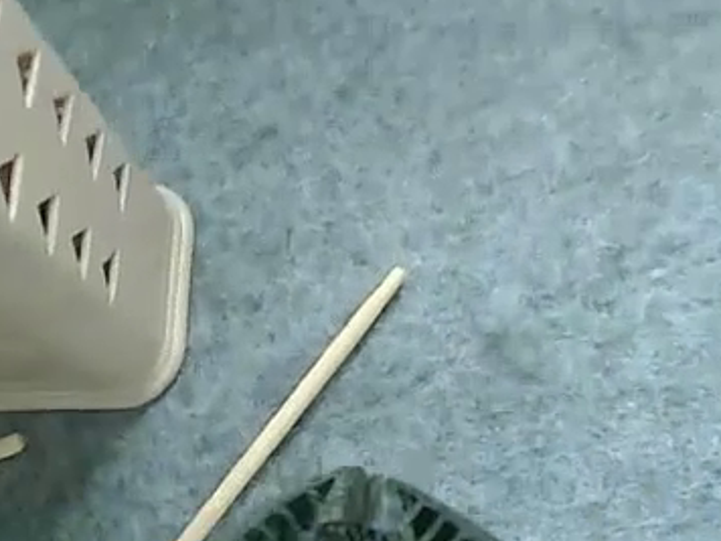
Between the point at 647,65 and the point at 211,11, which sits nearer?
the point at 647,65

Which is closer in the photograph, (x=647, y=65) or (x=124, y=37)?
(x=647, y=65)

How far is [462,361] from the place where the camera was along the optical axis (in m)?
0.26

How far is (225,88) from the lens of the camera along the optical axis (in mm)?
312

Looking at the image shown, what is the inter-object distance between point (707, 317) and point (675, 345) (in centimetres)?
1.3

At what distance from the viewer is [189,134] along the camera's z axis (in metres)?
0.31

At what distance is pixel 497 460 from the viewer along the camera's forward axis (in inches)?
9.63

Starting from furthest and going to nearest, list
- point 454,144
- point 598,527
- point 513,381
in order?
point 454,144
point 513,381
point 598,527

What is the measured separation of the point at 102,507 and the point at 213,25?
0.543 feet

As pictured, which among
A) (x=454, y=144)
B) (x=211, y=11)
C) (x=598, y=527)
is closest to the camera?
(x=598, y=527)

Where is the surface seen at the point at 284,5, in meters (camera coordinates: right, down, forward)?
(-0.026, -0.091, 0.323)

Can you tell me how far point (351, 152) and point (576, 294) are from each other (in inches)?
3.37

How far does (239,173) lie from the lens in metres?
0.30

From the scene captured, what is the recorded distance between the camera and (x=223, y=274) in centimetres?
28.3

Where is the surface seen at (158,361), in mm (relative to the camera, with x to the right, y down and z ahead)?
(-58, 27, 268)

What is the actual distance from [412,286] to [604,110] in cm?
8.3

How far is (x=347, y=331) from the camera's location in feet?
0.86

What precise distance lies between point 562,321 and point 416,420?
0.05 meters

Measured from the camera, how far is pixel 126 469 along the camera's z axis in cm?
26.3

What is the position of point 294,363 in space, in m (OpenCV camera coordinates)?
(-0.019, 0.027, 0.267)

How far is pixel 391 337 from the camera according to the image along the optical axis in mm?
265

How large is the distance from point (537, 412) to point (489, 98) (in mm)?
105

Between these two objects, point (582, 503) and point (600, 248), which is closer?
point (582, 503)
